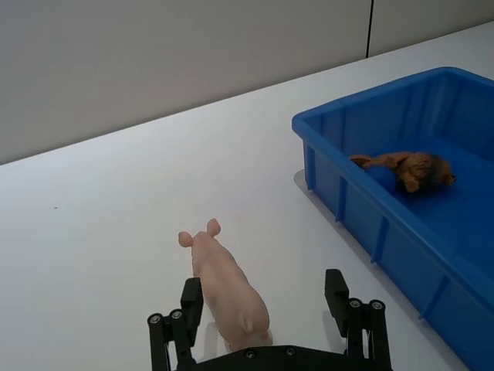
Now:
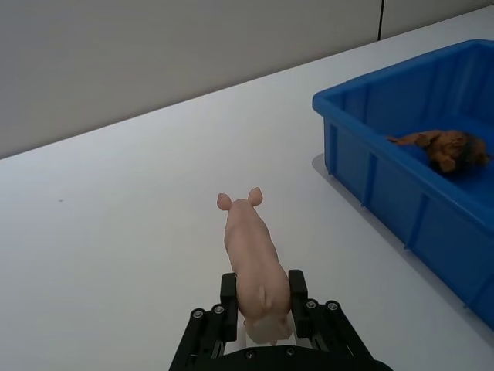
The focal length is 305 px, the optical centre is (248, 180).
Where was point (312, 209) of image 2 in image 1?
[291, 223]
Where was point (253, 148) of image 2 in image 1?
[240, 162]
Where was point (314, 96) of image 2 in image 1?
[293, 117]
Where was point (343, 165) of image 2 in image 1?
[320, 182]
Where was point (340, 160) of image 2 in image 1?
[318, 177]
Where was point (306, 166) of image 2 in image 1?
[288, 181]
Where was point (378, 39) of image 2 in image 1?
[366, 56]
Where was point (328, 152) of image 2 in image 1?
[307, 170]
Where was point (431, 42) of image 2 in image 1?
[415, 61]
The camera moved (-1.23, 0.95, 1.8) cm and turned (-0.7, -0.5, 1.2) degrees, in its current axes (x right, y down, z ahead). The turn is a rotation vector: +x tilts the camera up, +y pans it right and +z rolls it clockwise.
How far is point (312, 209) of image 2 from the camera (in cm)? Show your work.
Match in image 1: (291, 223)
Lens distortion: small
With the camera's turn undone = (291, 223) rotated by (0.7, 0.5, -1.2) degrees = (294, 218)
Shift in x = 294 − 312 = -18 px
Pixels from centre = 294 − 248 = 46 px
Depth = (focal length × move right − pixels from centre × move ahead) / shift = (305 × (-1.23) − 46 × 1.8) / (-18) = (-375.15 − 82.8) / (-18) = -457.95 / (-18) = 25.4 cm
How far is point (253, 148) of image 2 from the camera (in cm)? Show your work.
Match in image 1: (240, 162)
Lens distortion: small
With the camera's turn undone = (240, 162) rotated by (0.7, 0.5, -1.2) degrees = (242, 158)
Shift in x = 242 − 253 = -11 px
Pixels from centre = 242 − 248 = -6 px
Depth = (focal length × move right − pixels from centre × move ahead) / shift = (305 × (-1.23) − (-6) × 1.8) / (-11) = (-375.15 − (-10.8)) / (-11) = -364.35 / (-11) = 33.1 cm
